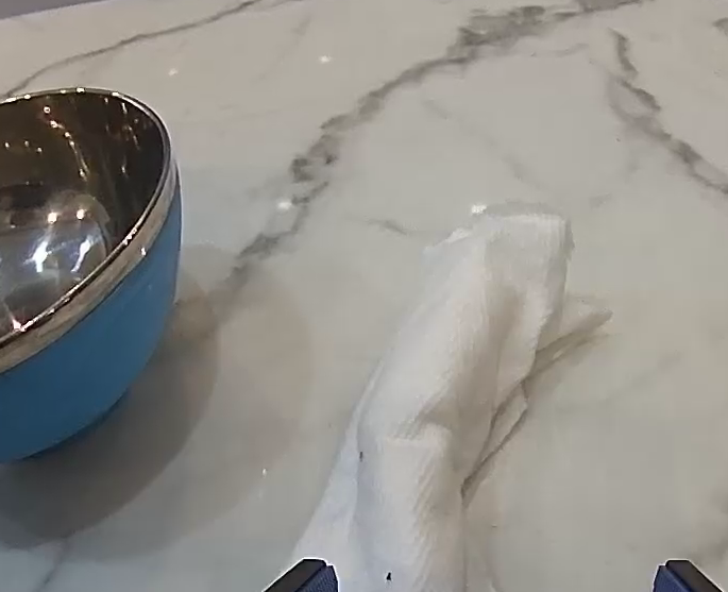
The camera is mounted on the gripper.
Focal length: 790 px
Is the spot at (364,212) less than 15 centimetres away from where the picture was taken? Write 1 for yes and 0 for no.
Answer:
0
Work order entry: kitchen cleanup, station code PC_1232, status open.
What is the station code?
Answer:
The station code is PC_1232.
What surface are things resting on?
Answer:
A white marble-look surface with grey veins
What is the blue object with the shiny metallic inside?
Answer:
A bowl
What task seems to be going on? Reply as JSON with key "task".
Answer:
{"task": "reaching for a crumpled white paper towel, probably to pick it up"}
